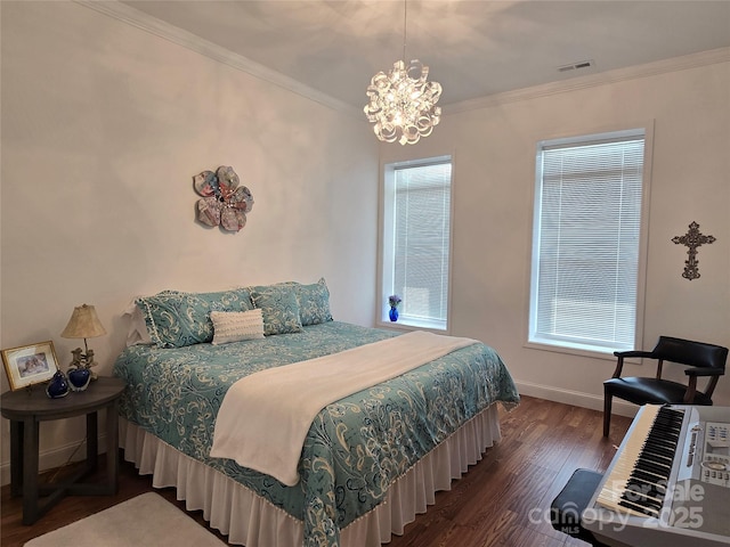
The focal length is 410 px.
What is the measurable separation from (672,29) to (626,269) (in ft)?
6.20

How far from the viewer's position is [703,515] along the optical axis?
0.99 m

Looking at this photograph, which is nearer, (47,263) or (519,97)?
(47,263)

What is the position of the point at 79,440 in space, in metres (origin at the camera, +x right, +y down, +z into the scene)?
(-1.91, 1.12, 2.72)

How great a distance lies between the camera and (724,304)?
3182mm

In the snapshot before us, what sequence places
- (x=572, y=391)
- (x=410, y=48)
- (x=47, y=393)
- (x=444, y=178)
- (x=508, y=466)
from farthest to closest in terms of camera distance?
(x=444, y=178) → (x=572, y=391) → (x=410, y=48) → (x=508, y=466) → (x=47, y=393)

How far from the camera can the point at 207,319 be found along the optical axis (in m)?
2.98

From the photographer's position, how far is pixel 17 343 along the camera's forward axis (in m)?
2.44

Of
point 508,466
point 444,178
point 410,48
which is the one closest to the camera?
point 508,466

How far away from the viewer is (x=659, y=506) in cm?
106

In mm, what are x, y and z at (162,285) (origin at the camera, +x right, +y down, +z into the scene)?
(-1559, 92, 3133)

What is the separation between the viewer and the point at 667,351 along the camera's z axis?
3.23 meters

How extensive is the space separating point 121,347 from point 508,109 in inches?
160

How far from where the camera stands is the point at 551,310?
4.13 metres

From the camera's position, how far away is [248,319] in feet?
10.1

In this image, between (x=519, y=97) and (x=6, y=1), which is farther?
(x=519, y=97)

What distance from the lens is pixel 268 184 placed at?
3.87m

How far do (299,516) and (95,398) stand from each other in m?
1.38

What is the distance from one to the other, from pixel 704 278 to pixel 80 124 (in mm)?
4732

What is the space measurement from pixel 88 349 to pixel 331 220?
2589mm

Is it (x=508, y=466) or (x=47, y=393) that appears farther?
(x=508, y=466)

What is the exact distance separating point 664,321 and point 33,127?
15.8 ft

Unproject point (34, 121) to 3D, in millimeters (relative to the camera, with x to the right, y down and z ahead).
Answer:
(-2006, -925, 2471)
